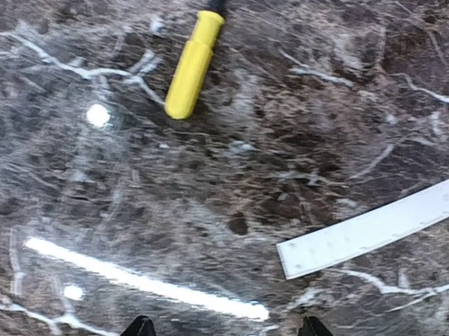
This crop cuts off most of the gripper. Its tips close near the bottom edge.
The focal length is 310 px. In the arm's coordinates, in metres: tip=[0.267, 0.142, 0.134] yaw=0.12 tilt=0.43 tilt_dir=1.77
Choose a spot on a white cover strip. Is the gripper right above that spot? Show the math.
White cover strip: at (321, 249)
Spot straight below the gripper: (234, 244)
Error right in the image ~ 0.064 m
Error up in the image ~ -0.005 m
Image right, in the arm's axes = (cos(yaw), sin(yaw)) = (cos(0.12), sin(0.12)) = (0.993, 0.120)
Image up, in the arm's axes = (-sin(yaw), cos(yaw)) = (-0.120, 0.993)
Move = error right * image right + error up * image up = 0.064 * (0.993, 0.120) + (-0.005) * (-0.120, 0.993) = (0.064, 0.003) m
New position = tip + move = (0.267, 0.142) + (0.064, 0.003) = (0.331, 0.145) m
Length of the move = sqrt(0.064**2 + 0.003**2) = 0.064 m
Lined up (within 0.02 m)? 0.064 >= 0.02, so no
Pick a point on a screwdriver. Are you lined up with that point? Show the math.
Screwdriver: at (182, 96)
Spot straight below the gripper: (234, 244)
Error right in the image ~ -0.035 m
Error up in the image ~ 0.104 m
Image right, in the arm's axes = (cos(yaw), sin(yaw)) = (cos(0.12), sin(0.12)) = (0.993, 0.120)
Image up, in the arm's axes = (-sin(yaw), cos(yaw)) = (-0.120, 0.993)
Move = error right * image right + error up * image up = -0.035 * (0.993, 0.120) + 0.104 * (-0.120, 0.993) = (-0.047, 0.099) m
New position = tip + move = (0.267, 0.142) + (-0.047, 0.099) = (0.220, 0.241) m
Length of the move = sqrt((-0.047)**2 + 0.099**2) = 0.110 m
Lined up (within 0.02 m)? 0.110 >= 0.02, so no
